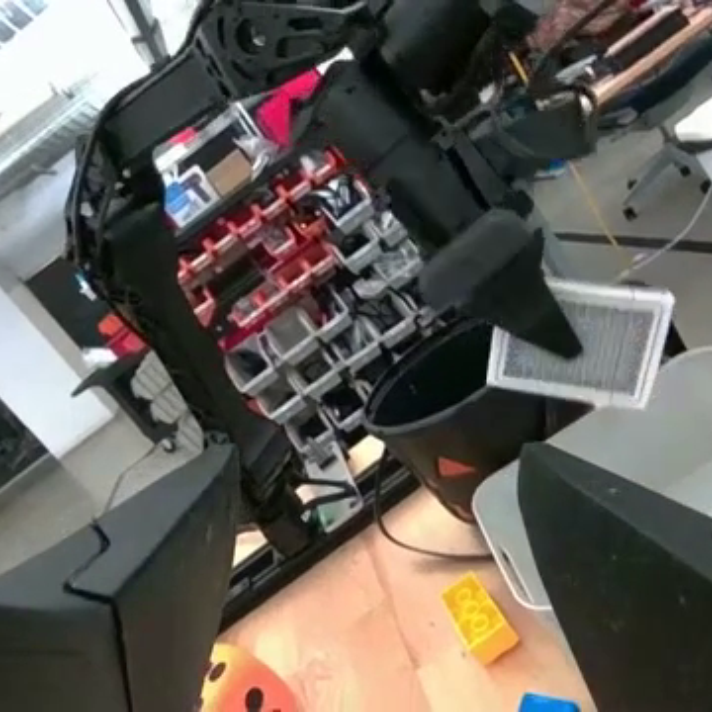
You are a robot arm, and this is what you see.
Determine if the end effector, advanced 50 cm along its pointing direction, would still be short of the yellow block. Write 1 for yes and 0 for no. 0
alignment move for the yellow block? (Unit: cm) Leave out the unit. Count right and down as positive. +10.3, +26.7
